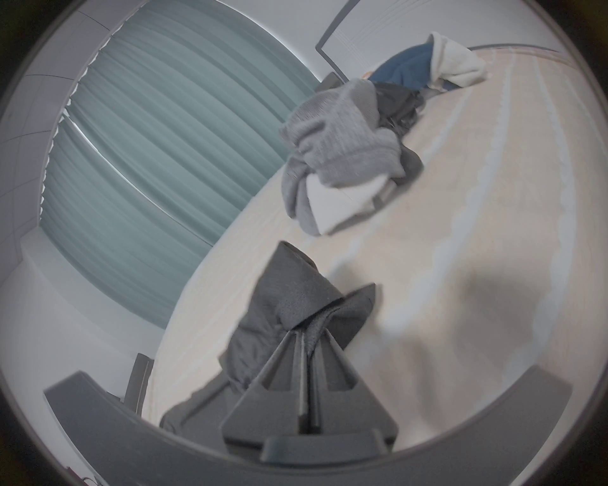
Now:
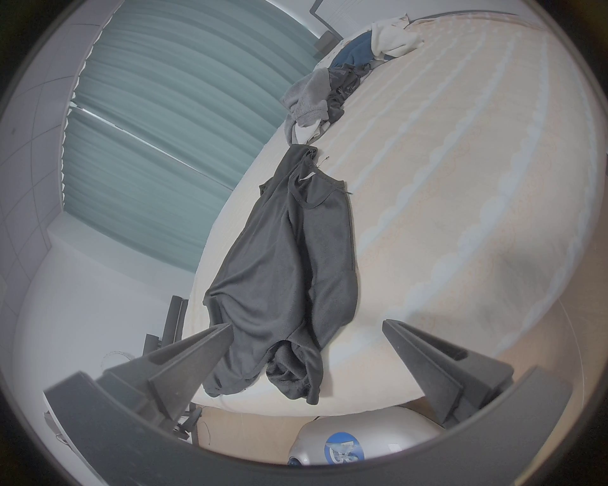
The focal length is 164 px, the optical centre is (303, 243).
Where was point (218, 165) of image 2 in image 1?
[198, 215]
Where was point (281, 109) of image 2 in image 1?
[276, 157]
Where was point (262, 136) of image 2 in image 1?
[251, 187]
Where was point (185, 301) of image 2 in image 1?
[151, 361]
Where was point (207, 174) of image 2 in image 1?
[185, 224]
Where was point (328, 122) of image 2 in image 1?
[393, 184]
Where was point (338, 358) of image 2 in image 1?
out of view
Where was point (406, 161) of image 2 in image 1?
out of view
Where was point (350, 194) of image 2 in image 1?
out of view
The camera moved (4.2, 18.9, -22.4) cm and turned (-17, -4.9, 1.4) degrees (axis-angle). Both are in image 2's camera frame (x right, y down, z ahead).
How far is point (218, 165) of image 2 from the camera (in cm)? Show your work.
In image 1: (198, 215)
Lens distortion: too large to triangulate
Estimated depth ≈ 143.8 cm
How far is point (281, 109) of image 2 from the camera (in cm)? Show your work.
In image 1: (276, 157)
Lens distortion: too large to triangulate
Estimated depth ≈ 121.8 cm
